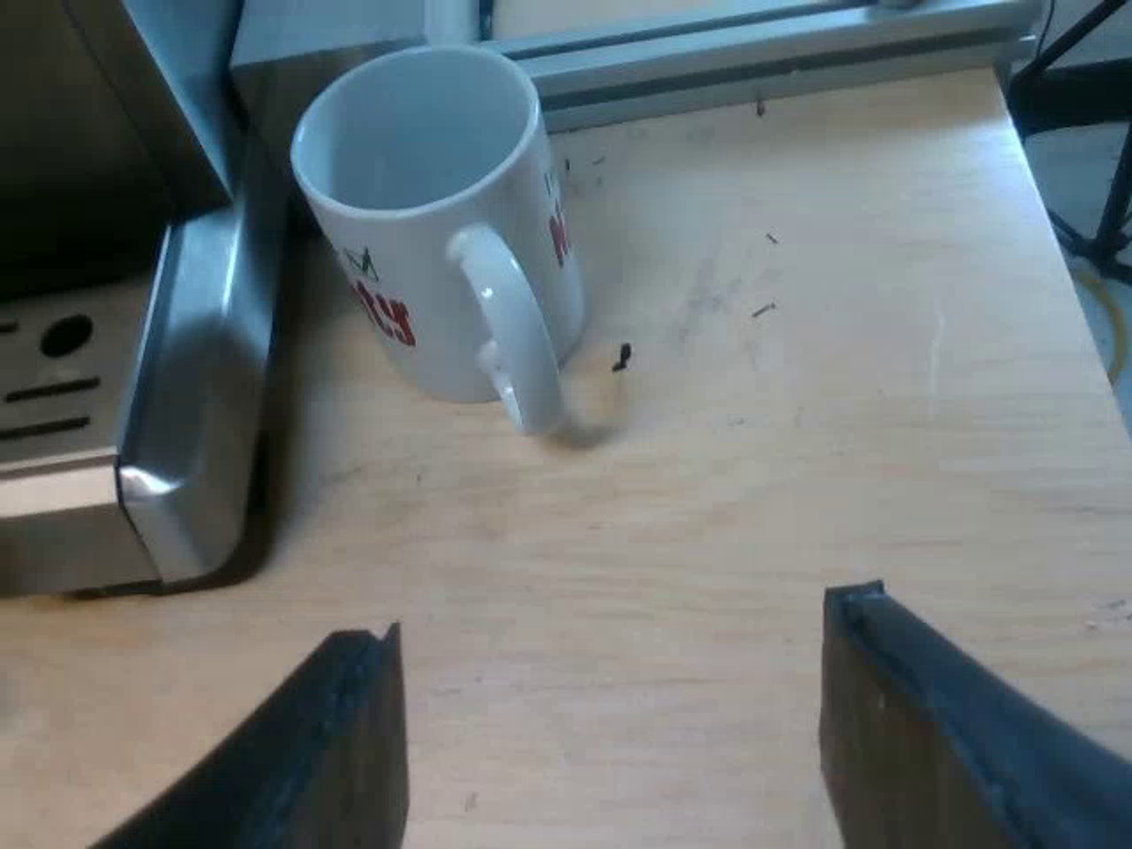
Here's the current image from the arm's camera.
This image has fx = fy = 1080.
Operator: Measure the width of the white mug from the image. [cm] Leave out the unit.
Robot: 7.6
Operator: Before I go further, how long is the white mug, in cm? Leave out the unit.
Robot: 12.1
